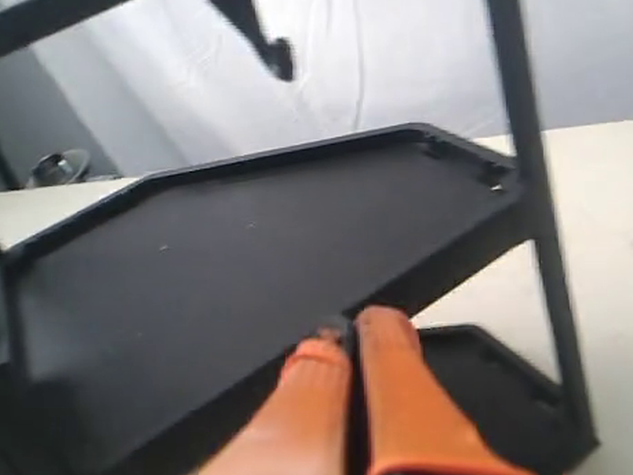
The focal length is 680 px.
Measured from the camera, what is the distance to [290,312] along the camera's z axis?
0.280 metres

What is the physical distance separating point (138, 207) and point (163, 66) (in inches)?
20.78

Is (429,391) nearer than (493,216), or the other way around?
(429,391)

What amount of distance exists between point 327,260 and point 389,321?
0.193 meters

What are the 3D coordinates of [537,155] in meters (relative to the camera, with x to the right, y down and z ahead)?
(0.089, -0.033, 0.267)

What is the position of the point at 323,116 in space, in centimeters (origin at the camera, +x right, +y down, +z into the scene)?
(0.8, -15.0, 84.0)

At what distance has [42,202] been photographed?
1.002 metres

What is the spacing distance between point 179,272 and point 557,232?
18.2 centimetres

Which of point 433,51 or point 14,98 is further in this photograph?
point 14,98

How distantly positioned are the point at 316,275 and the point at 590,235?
0.313m

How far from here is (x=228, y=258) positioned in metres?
0.338

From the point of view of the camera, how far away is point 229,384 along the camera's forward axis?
0.829ft

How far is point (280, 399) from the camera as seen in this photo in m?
0.088

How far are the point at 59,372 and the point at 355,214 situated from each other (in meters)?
0.149

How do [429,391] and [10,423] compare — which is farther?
[10,423]

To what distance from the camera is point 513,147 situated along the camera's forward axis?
0.889 feet

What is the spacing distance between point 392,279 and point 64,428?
139mm

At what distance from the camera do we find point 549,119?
2.359 feet

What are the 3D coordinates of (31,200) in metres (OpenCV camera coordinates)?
(-0.412, -0.055, 1.021)

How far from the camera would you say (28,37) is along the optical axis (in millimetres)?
192

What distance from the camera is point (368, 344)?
0.336ft

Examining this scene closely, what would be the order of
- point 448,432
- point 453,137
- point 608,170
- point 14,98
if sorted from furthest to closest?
point 14,98, point 608,170, point 453,137, point 448,432

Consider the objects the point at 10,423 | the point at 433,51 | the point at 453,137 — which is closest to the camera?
the point at 10,423
